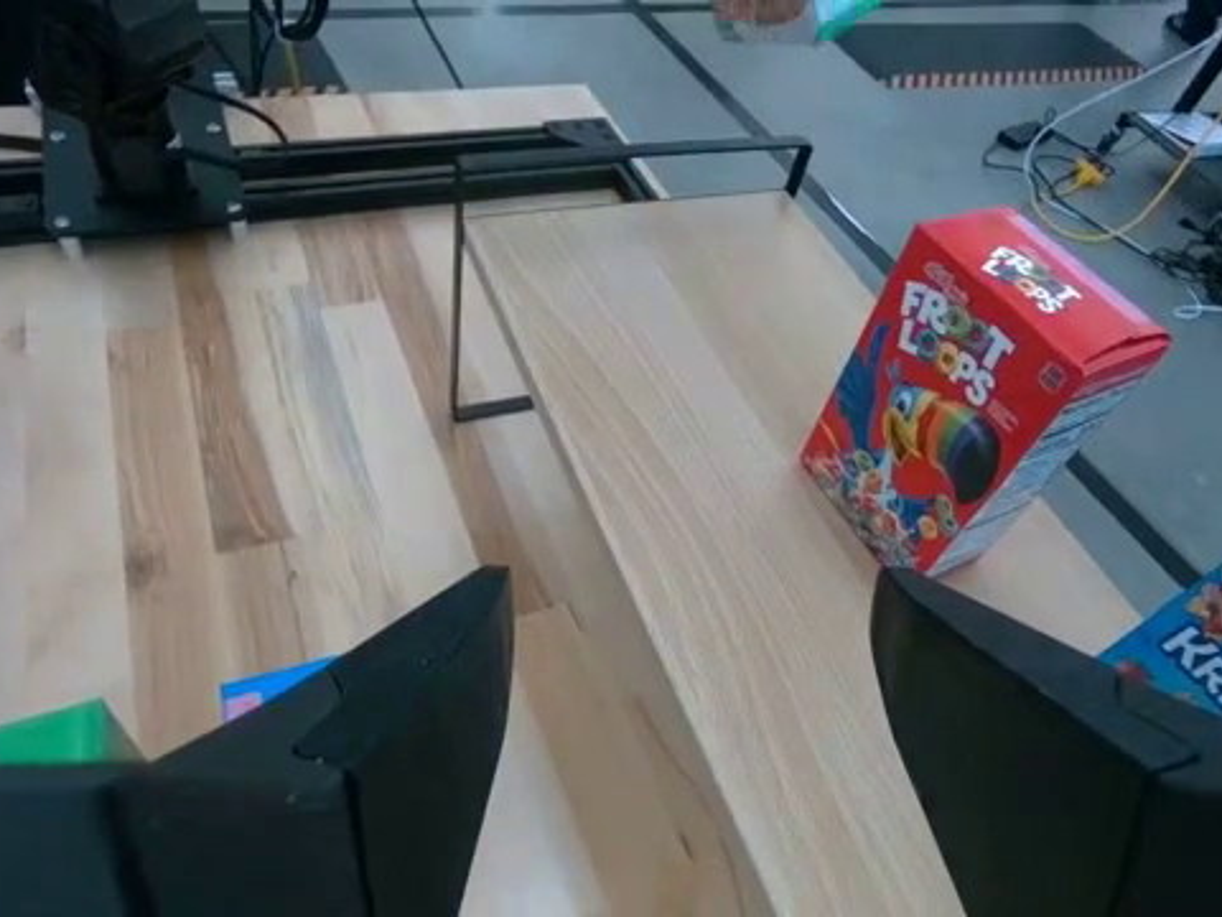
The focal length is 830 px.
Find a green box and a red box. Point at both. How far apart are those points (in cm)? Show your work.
Green box: at (77, 734), depth ≈ 25.5 cm
Red box: at (1004, 352), depth ≈ 24.4 cm
Difference across the image ≈ 30.7 cm
Depth difference = 25.5 - 24.4 = 1.1 cm
Total distance = sqrt(difference across the image^2 + depth difference^2) = sqrt(30.7^2 + 1.1^2) = 30.7 cm
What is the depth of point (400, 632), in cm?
8.3
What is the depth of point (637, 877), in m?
0.360
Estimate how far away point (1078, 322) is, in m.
0.234
